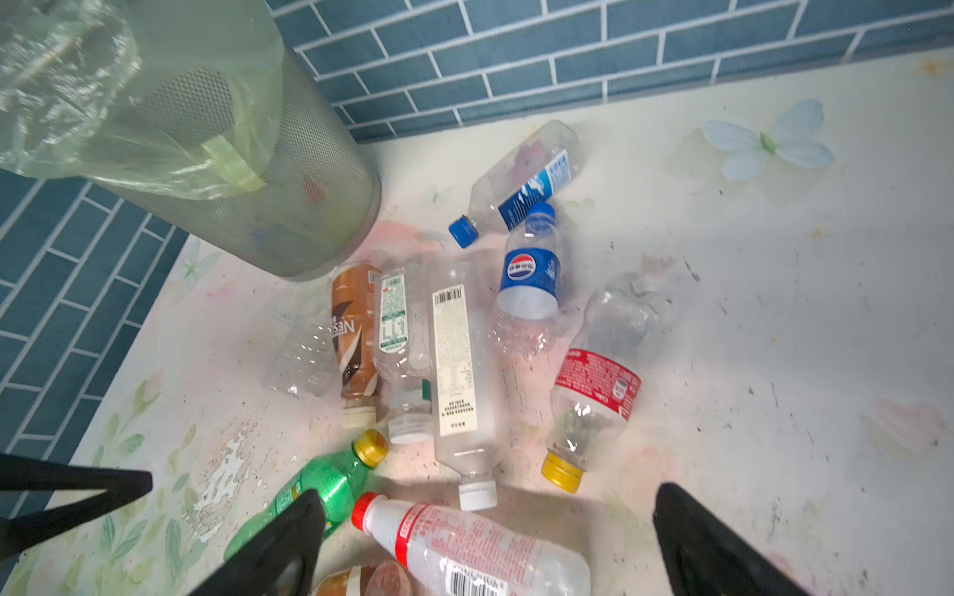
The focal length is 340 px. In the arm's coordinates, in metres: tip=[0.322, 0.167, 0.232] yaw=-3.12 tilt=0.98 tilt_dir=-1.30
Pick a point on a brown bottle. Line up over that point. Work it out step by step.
Brown bottle: pixel (353, 286)
Spot straight below the gripper: (573, 496)
Error right in the picture ≈ -0.202 m
Error up in the picture ≈ 0.190 m
Picture right, in the arm's axes = (cos(yaw), sin(yaw)) = (cos(-3.12), sin(-3.12)) = (-1.000, -0.022)
Picture up, in the arm's axes = (-sin(yaw), cos(yaw)) = (0.022, -1.000)
Move = error right * picture right + error up * picture up = -0.202 * (-1.000, -0.022) + 0.190 * (0.022, -1.000) = (0.206, -0.186) m
Target = tip + move = (0.322, 0.167) + (0.206, -0.186) = (0.528, -0.019) m
Length of the move = sqrt(0.206^2 + (-0.186)^2) = 0.278 m
Lined up before the move (within 0.02 m)? 0.278 >= 0.02, so no
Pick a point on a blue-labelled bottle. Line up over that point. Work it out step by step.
Blue-labelled bottle: pixel (538, 168)
Spot straight below the gripper: (573, 496)
Error right in the picture ≈ 0.007 m, after correcting for the viewing angle (in raw pixels, the point is left of the landing spot)
Error up in the picture ≈ 0.287 m
Picture right, in the arm's axes = (cos(yaw), sin(yaw)) = (cos(-3.12), sin(-3.12)) = (-1.000, -0.022)
Picture up, in the arm's axes = (-sin(yaw), cos(yaw)) = (0.022, -1.000)
Move = error right * picture right + error up * picture up = 0.007 * (-1.000, -0.022) + 0.287 * (0.022, -1.000) = (-0.001, -0.287) m
Target = tip + move = (0.322, 0.167) + (-0.001, -0.287) = (0.321, -0.120) m
Length of the move = sqrt((-0.001)^2 + (-0.287)^2) = 0.287 m
Lined up before the move (within 0.02 m)? 0.287 >= 0.02, so no
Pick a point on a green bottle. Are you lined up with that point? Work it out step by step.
Green bottle: pixel (336, 475)
Spot straight below the gripper: (573, 496)
Error right in the picture ≈ -0.201 m
Error up in the picture ≈ 0.017 m
Picture right, in the arm's axes = (cos(yaw), sin(yaw)) = (cos(-3.12), sin(-3.12)) = (-1.000, -0.022)
Picture up, in the arm's axes = (-sin(yaw), cos(yaw)) = (0.022, -1.000)
Move = error right * picture right + error up * picture up = -0.201 * (-1.000, -0.022) + 0.017 * (0.022, -1.000) = (0.201, -0.013) m
Target = tip + move = (0.322, 0.167) + (0.201, -0.013) = (0.523, 0.154) m
Length of the move = sqrt(0.201^2 + (-0.013)^2) = 0.201 m
Lined up (within 0.02 m)? 0.201 >= 0.02, so no
